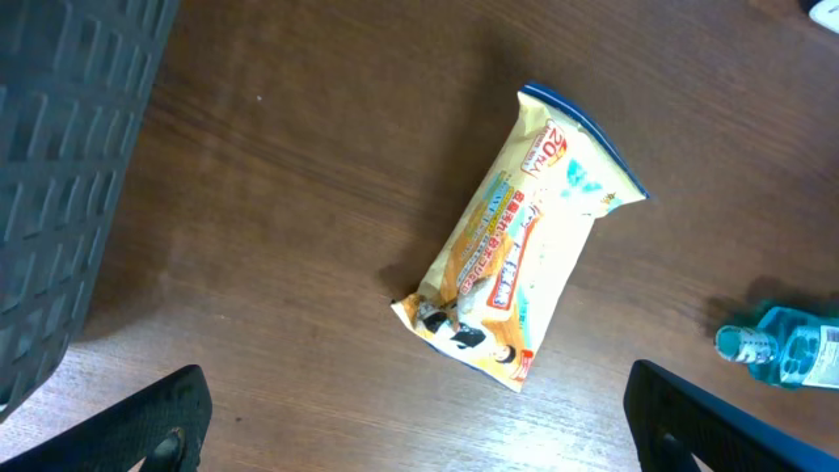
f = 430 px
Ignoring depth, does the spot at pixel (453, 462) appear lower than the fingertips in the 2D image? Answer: Yes.
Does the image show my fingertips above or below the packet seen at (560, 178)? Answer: Below.
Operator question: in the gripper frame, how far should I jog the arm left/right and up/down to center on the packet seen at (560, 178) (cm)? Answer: 10.1 cm to the right; 2.6 cm down.
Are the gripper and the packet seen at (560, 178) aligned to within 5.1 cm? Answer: No.
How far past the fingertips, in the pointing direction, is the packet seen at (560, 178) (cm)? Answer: 22.5 cm.
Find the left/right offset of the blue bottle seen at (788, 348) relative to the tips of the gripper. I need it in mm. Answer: 321 mm to the right.
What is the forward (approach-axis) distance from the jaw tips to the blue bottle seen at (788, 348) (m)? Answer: 0.217 m.
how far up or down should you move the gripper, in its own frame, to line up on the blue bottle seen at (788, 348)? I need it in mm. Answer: 177 mm down.
